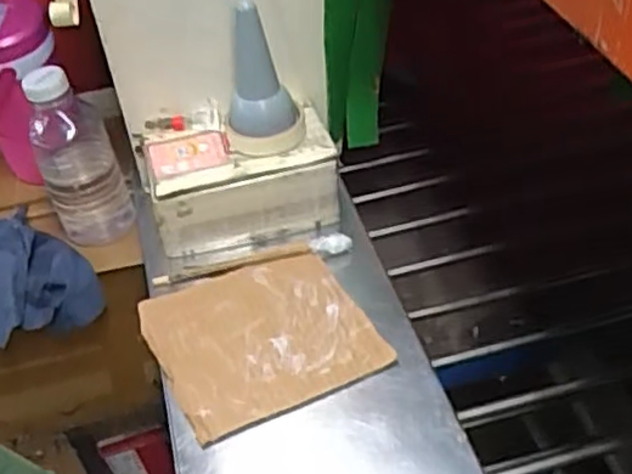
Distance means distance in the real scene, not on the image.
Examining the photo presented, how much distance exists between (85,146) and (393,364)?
50.3cm

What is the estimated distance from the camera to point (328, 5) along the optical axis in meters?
0.838

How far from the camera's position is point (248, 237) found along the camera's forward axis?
2.718 ft

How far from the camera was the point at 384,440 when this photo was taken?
2.091ft

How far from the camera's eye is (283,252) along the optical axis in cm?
81.0

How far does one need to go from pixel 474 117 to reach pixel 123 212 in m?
0.499

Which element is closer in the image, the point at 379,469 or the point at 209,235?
the point at 379,469

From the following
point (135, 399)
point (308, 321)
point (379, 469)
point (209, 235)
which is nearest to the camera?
point (379, 469)

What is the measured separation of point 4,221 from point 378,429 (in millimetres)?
623

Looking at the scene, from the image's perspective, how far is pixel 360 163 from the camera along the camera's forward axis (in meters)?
1.016

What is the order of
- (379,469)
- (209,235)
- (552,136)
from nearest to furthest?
(379,469)
(209,235)
(552,136)

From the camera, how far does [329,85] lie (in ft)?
2.935

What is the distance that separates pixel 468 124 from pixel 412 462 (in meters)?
0.565

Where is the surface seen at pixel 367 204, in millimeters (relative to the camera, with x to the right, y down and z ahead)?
(66, -41, 975)

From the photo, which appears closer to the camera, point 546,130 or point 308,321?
point 308,321

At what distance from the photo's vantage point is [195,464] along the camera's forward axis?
2.084 feet

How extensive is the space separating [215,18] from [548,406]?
691mm

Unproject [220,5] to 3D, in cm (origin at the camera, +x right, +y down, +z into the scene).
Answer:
(-9.5, -23.2, 75.8)

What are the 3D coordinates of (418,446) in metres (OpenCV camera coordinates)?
(0.085, 0.174, 0.632)

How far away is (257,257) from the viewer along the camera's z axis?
81.0 cm

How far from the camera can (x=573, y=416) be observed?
1.054 metres

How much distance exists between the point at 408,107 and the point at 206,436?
0.578m

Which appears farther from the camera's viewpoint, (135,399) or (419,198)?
(135,399)
